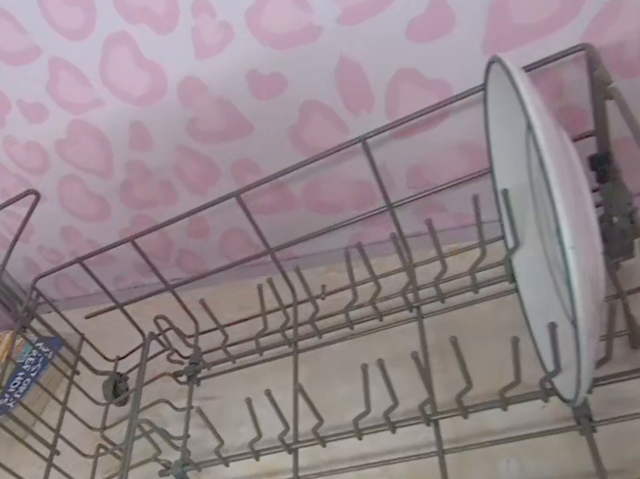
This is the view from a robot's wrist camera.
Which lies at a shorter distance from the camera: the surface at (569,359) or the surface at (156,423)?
surface at (569,359)
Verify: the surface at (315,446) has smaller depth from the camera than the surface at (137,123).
Yes
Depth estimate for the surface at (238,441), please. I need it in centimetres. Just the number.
54.7
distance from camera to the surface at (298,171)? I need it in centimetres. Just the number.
65.1
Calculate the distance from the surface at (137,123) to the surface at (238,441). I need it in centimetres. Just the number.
32.3
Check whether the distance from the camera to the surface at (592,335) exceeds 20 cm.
Yes
